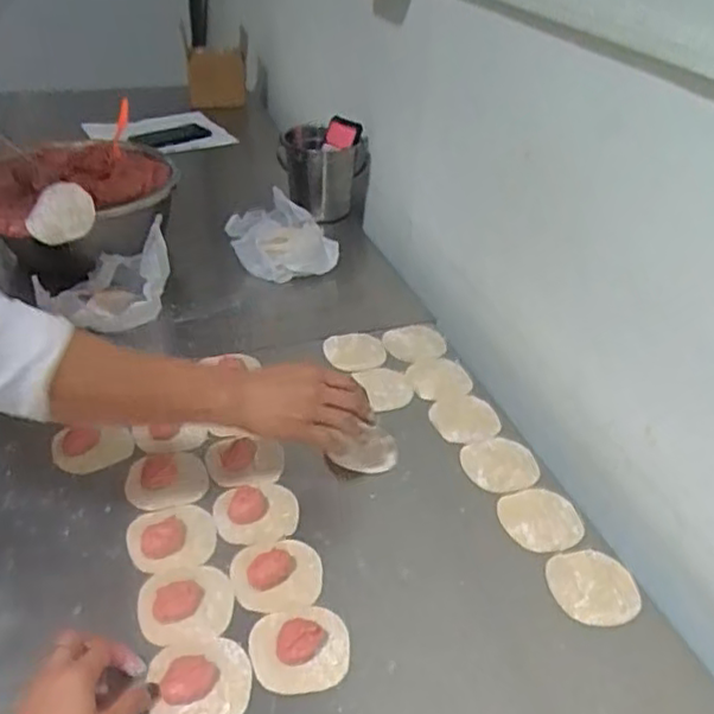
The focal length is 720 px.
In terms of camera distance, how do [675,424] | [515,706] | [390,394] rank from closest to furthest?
[515,706]
[675,424]
[390,394]

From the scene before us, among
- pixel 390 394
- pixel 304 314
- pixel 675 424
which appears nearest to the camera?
pixel 675 424

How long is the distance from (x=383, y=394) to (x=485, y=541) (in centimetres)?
22.9

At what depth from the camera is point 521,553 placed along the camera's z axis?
680 mm

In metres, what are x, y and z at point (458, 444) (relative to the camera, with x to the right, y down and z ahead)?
(0.111, 0.095, 0.792)

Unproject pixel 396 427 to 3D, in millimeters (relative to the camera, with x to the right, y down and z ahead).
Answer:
(46, 81, 834)

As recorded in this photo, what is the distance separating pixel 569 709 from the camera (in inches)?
21.88

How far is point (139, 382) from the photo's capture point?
0.59 metres

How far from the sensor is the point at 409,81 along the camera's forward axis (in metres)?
1.04

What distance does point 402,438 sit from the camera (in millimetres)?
826

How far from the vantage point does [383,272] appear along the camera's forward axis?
1207 millimetres

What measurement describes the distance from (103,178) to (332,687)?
2.572 feet

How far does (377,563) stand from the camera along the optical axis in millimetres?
654

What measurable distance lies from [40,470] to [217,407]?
0.24 meters

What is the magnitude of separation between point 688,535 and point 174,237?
0.76 metres

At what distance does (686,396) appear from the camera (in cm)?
63.0

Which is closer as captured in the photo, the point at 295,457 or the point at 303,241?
the point at 295,457

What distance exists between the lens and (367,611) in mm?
620

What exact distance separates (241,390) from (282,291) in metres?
0.43

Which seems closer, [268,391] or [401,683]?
[401,683]

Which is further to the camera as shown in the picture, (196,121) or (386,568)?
(196,121)

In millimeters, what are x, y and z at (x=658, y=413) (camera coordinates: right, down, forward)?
(272, 51, 653)

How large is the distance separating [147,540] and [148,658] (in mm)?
103
